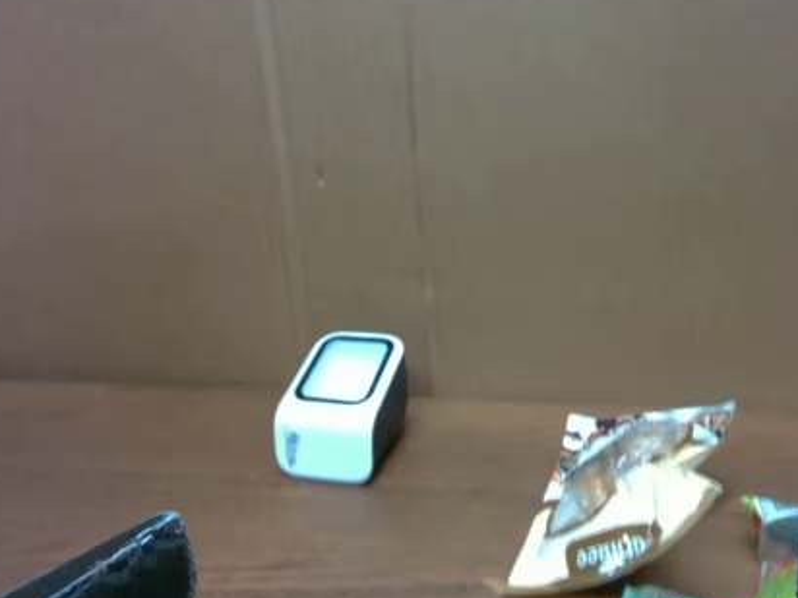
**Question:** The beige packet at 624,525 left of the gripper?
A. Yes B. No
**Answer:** B

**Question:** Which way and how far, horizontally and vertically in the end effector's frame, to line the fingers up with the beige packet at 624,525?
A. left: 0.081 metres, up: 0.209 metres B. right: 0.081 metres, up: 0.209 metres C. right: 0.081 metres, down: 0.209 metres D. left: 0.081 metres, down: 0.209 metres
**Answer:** C

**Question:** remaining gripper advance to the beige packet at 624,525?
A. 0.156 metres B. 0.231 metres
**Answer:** B

